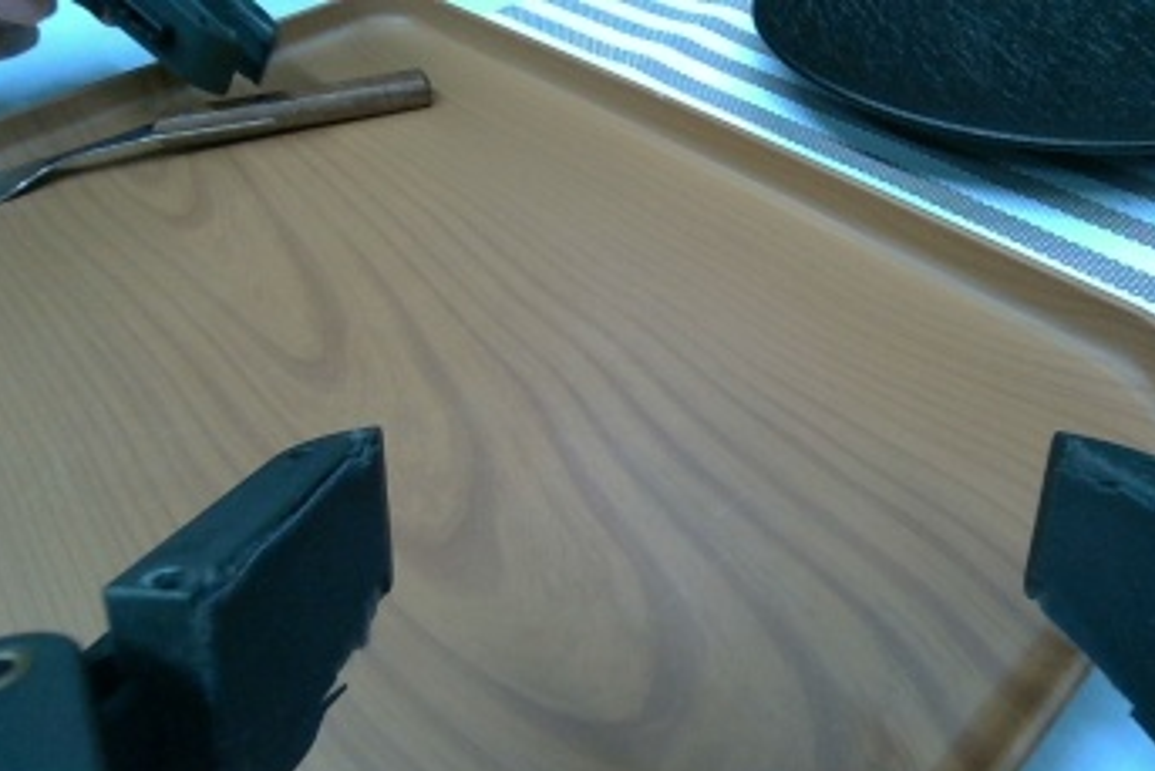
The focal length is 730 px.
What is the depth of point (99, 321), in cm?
21.1
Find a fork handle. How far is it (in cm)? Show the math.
Position in the image: (250, 116)
Opposite edges: (152, 132), (428, 86)
Size in the image = √((428 − 152)² + (132 − 86)²) = 280 px
Real size ≈ 10.3 cm
Depth = focal length × real size / size in the image = 730 × 10.3 / 280 = 26.9 cm
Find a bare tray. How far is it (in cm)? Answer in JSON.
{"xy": [718, 382], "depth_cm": 17.7}
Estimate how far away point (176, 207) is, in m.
0.249
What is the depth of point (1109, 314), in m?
0.172
